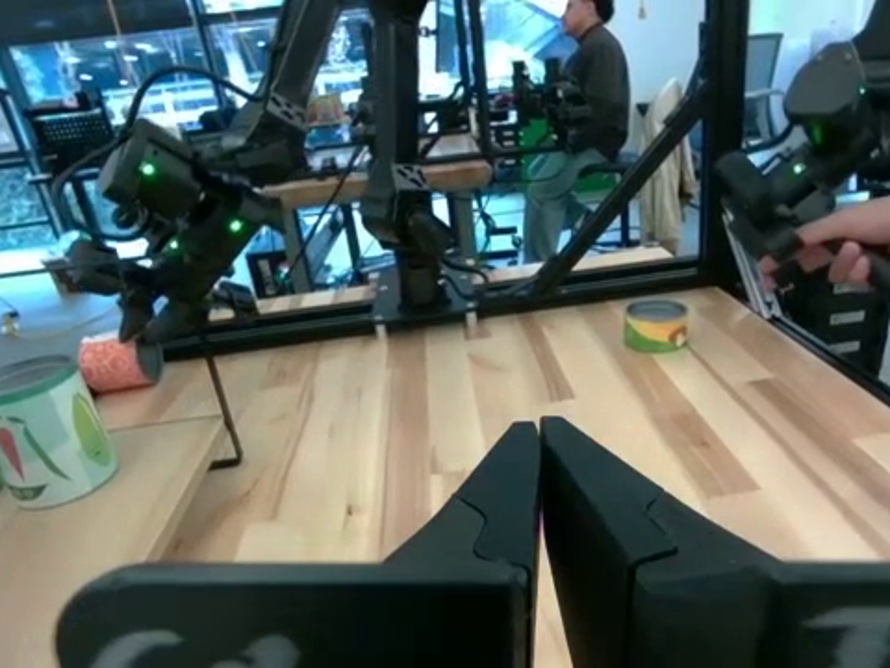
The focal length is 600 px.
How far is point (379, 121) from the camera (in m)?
0.646
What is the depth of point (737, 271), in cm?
71.8
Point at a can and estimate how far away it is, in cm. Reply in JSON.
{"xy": [30, 405], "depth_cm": 35.8}
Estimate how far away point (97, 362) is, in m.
0.603
